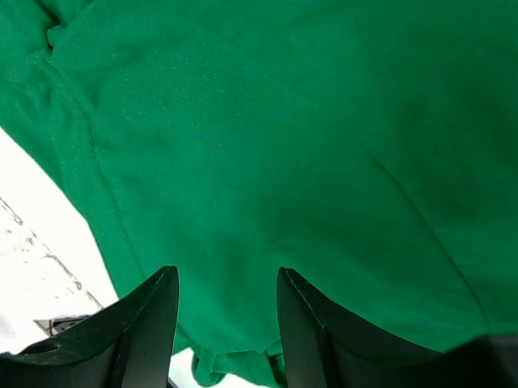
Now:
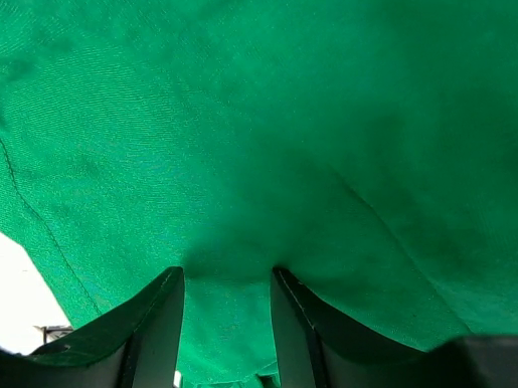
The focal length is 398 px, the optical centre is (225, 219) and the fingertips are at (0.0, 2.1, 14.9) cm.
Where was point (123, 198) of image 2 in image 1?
[184, 171]
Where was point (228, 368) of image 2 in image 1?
[248, 336]
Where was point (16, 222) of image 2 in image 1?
[86, 188]
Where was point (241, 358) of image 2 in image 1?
[261, 326]
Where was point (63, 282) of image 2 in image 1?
[116, 246]
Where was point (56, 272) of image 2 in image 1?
[112, 237]
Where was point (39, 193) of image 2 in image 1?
[113, 163]
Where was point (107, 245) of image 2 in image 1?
[161, 213]
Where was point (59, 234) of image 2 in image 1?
[122, 201]
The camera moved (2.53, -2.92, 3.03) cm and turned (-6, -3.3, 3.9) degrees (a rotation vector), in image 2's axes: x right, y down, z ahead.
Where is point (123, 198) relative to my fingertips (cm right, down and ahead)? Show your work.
In image 1: (184, 171)
Lens distortion: small
Without the rotation = (184, 171) rotated by (6, 3.3, -3.9) degrees = (202, 131)
Disparity in x = 202 − 123 = 79 px
Pixels from centre = 202 − 225 = -23 px
Depth = (focal length × move right − pixels from centre × move ahead) ÷ disparity = (398 × 2.53 − (-23) × 3.03) ÷ 79 = (1006.94 − (-69.69)) ÷ 79 = 1076.63 ÷ 79 = 13.6 cm
Right of the camera = (x − centre x) × depth ÷ focal length = (123 − 225) × 13.6 ÷ 398 = -3.5 cm
Down from the camera = (y − centre y) × depth ÷ focal length = (198 − 219) × 13.6 ÷ 398 = -0.7 cm
From the fingertips = (right, down, depth) − fingertips = (-3.5, -0.7, 13.6) − (0.0, 2.1, 14.9) = (-3.5, -2.8, -1.3) cm
Between the fingers? no
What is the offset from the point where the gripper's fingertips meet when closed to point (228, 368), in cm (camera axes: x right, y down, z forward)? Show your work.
In image 1: (248, 336)
Lens distortion: small
Without the rotation = (248, 336) rotated by (6, 3.3, -3.9) degrees = (277, 290)
Disparity in y = 290 − 368 = -78 px
Pixels from centre = 290 − 219 = 71 px
Depth = (focal length × move down − pixels from centre × move ahead) ÷ disparity = (398 × (-2.92) − 71 × 3.03) ÷ (-78) = (-1162.16 − 215.13) ÷ (-78) = -1377.29 ÷ (-78) = 17.7 cm
Right of the camera = (x − centre x) × depth ÷ focal length = (228 − 225) × 17.7 ÷ 398 = 0.1 cm
Down from the camera = (y − centre y) × depth ÷ focal length = (368 − 219) × 17.7 ÷ 398 = 6.6 cm
From the fingertips = (right, down, depth) − fingertips = (0.1, 6.6, 17.7) − (0.0, 2.1, 14.9) = (0.1, 4.5, 2.8) cm
Between the fingers? no
